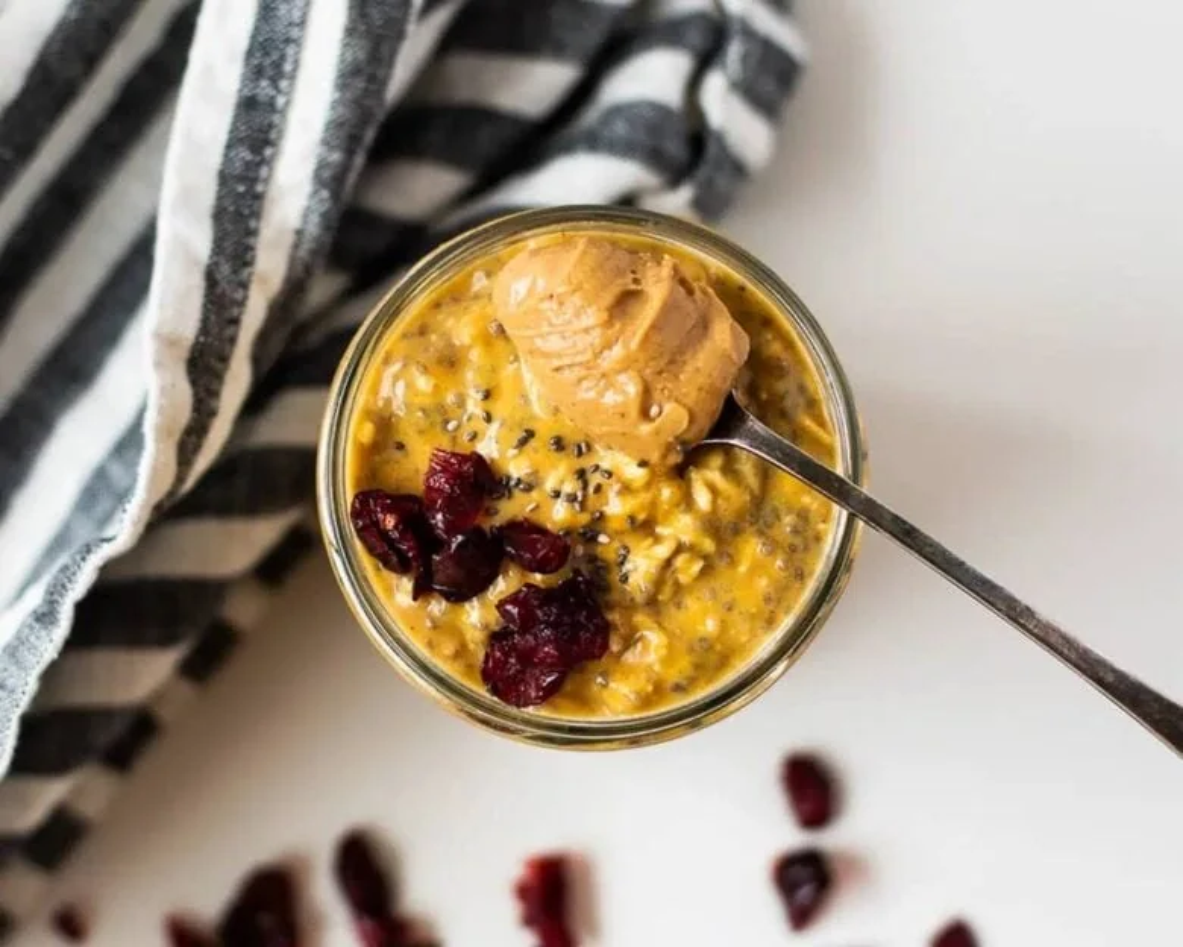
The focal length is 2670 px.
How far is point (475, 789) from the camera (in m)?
0.464
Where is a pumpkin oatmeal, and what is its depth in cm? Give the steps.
Position in the image: (590, 492)
Edges: (358, 396), (818, 574)
Apparent size = sqrt((818 - 358)^2 + (574 - 396)^2) = 493 px
True size: about 7.5 cm
Distance = focal length * true size / apparent size = 2670 * 7.5 / 493 = 40.6 cm
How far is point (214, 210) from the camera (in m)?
0.427
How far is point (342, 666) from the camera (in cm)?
46.5
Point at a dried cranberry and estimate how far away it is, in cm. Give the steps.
Position in the image: (543, 639)
Edges: (493, 695), (592, 588)
Apparent size = sqrt((592 - 493)^2 + (695 - 588)^2) = 146 px
True size: about 2.2 cm
Distance = focal length * true size / apparent size = 2670 * 2.2 / 146 = 40.2 cm
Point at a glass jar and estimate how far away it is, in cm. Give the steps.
Position in the image: (476, 698)
Edges: (463, 234), (695, 726)
Apparent size = sqrt((695 - 463)^2 + (726 - 234)^2) = 544 px
True size: about 8.4 cm
Distance = focal length * true size / apparent size = 2670 * 8.4 / 544 = 41.2 cm
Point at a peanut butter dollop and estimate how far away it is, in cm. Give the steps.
Position in the image: (621, 342)
Edges: (508, 263), (718, 412)
Apparent size = sqrt((718 - 508)^2 + (412 - 263)^2) = 257 px
True size: about 3.8 cm
Distance = focal length * true size / apparent size = 2670 * 3.8 / 257 = 39.5 cm
